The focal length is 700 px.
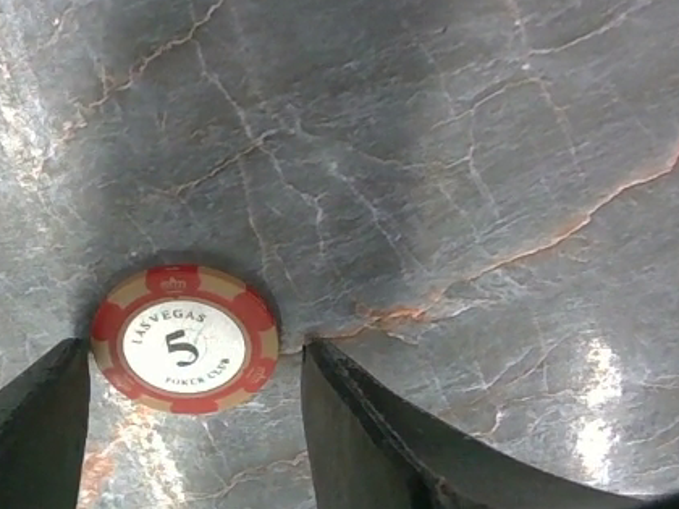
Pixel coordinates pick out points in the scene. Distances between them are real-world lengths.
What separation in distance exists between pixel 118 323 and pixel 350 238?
5.0cm

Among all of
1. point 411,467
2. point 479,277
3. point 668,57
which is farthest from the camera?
point 479,277

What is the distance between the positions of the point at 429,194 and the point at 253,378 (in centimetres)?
5.3

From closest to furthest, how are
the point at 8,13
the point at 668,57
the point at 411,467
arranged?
the point at 411,467 → the point at 8,13 → the point at 668,57

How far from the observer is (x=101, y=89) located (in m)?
0.114

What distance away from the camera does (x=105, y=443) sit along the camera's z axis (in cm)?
16.3

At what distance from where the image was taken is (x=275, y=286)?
142 mm

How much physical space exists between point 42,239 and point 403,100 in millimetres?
72

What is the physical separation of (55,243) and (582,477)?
0.141 meters

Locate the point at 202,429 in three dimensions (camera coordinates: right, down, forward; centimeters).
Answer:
(-3.3, 4.2, 16.3)

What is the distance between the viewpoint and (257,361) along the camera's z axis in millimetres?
146

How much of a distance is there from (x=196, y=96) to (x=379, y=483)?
2.73 inches

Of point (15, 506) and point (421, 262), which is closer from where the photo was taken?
point (15, 506)

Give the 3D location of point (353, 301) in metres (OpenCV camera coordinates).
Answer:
(0.002, 0.010, 0.147)

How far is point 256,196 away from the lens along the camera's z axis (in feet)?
0.426

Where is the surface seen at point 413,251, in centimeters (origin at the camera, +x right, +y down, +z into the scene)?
(1.4, -0.1, 14.1)

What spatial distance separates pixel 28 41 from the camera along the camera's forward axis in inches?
4.25

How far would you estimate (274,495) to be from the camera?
0.180m

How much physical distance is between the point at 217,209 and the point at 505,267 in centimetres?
5.8

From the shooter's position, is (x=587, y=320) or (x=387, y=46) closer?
(x=387, y=46)

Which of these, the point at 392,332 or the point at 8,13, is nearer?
the point at 8,13

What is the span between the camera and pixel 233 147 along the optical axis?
0.124 metres

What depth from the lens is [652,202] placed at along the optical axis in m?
0.142
